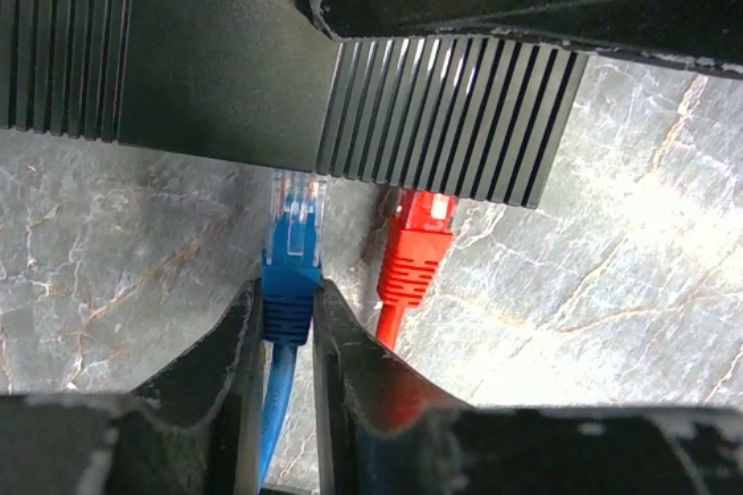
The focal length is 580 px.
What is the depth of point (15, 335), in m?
0.147
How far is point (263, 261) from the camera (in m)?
0.134
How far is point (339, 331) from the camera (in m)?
0.105
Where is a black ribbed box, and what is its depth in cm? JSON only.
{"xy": [216, 33], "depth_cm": 10.3}
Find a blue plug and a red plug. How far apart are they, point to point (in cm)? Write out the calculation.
Blue plug: at (294, 232), depth ≈ 13.2 cm
Red plug: at (419, 244), depth ≈ 13.6 cm
Difference in the image plane ≈ 3.0 cm
Depth difference = 13.6 - 13.2 = 0.4 cm
Total distance = √(difference in the image plane² + depth difference²) = √(3.0² + 0.4²) = 3.0 cm
